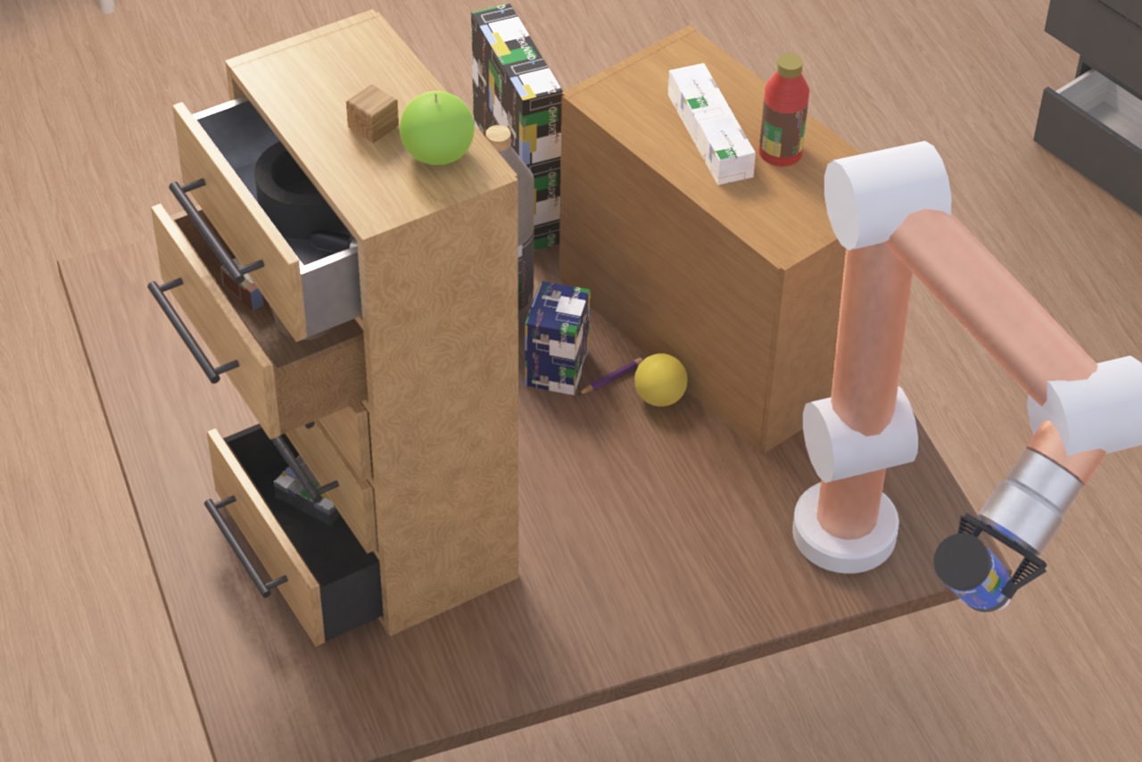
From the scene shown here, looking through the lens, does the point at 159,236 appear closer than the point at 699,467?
Yes

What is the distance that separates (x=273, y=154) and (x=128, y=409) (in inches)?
24.81

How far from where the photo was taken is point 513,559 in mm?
2819

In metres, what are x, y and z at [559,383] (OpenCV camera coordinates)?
(-0.014, 0.003, 3.040)

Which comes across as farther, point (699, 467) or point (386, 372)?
point (699, 467)

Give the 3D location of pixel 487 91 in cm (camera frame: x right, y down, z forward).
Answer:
(-11.1, -38.4, 317.3)

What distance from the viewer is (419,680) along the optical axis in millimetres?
2746

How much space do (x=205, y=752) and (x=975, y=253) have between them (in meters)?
1.645

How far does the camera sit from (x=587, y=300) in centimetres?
301.4

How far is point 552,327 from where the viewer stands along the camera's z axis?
2.973 meters

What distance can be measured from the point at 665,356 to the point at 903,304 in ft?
1.591

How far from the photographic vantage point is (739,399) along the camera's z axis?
2.967 m

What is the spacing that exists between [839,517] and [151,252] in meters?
1.020

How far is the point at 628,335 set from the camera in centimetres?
311.4

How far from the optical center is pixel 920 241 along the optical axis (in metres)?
2.484

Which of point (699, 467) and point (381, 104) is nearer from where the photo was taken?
point (381, 104)

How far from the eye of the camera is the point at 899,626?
12.462ft

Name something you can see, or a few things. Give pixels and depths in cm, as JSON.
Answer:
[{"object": "pencil", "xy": [612, 376], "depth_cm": 306.1}]
